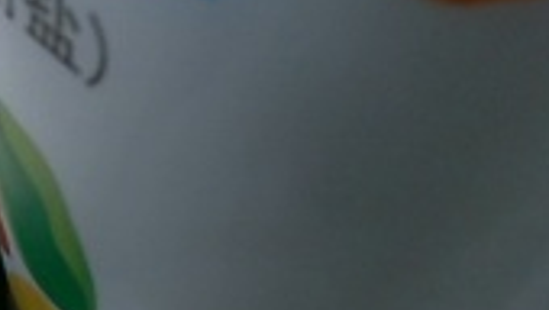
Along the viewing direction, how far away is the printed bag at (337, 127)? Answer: 43 millimeters.
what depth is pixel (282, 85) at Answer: 42 millimeters.
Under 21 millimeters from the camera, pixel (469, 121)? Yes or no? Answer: No.
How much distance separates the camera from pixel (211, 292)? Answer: 52 millimeters.
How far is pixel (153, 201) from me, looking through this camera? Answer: 50 millimeters.
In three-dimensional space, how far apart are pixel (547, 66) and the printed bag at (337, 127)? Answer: 11 millimeters.
